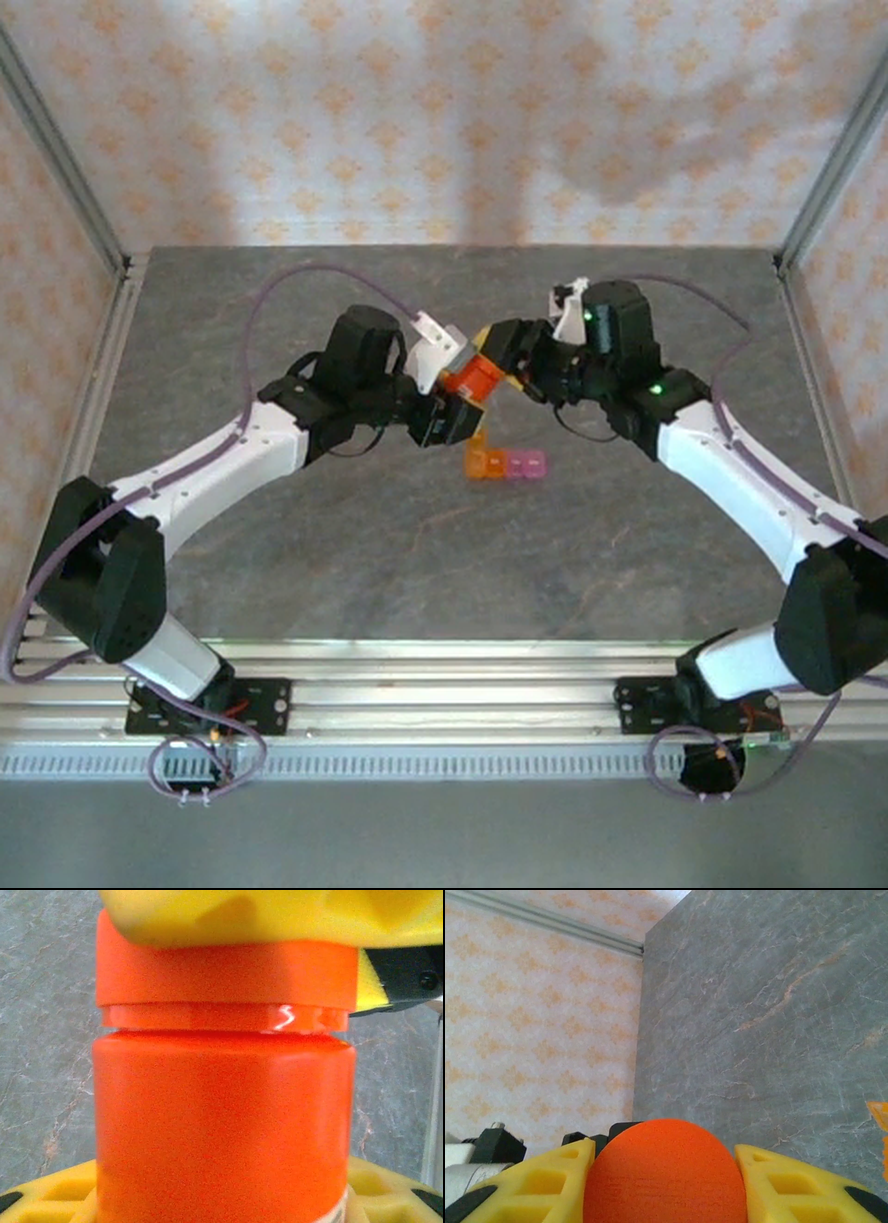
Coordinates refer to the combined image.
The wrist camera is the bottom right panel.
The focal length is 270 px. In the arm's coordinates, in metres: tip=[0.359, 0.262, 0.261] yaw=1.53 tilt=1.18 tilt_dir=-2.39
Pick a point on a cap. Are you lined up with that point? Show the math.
Cap: at (665, 1167)
Spot straight below the gripper: (670, 1156)
Gap right in the picture ≈ 0.016 m
Gap up in the picture ≈ 0.000 m
Picture right, in the arm's axes = (cos(yaw), sin(yaw)) = (cos(1.53), sin(1.53)) = (0.041, 0.999)
Picture up, in the arm's axes = (-sin(yaw), cos(yaw)) = (-0.999, 0.041)
Move = gap right × picture right + gap up × picture up = 0.016 × (0.041, 0.999) + 0.000 × (-0.999, 0.041) = (0.001, 0.016) m
Goal = tip + move = (0.359, 0.262) + (0.001, 0.016) = (0.360, 0.278) m
Length of the move = √(0.001² + 0.016²) = 0.016 m
Lined up (within 0.02 m)? 0.016 < 0.02, so yes
